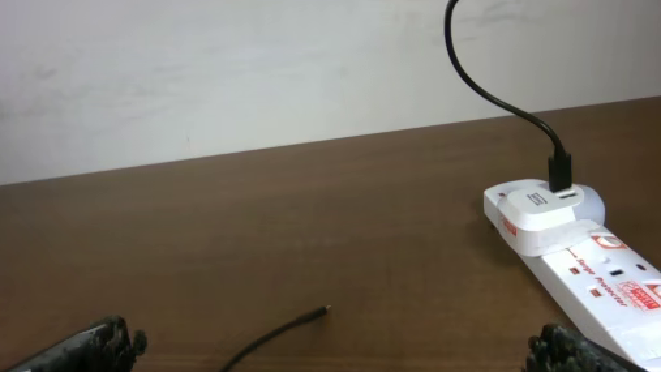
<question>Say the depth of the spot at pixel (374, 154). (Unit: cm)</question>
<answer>56.4</answer>
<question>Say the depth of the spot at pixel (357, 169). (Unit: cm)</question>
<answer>53.7</answer>
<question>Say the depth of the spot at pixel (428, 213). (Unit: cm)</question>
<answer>42.4</answer>
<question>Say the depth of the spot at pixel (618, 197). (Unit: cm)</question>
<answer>38.3</answer>
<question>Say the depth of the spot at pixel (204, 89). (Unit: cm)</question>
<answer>62.1</answer>
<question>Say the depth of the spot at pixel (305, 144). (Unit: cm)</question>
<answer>64.3</answer>
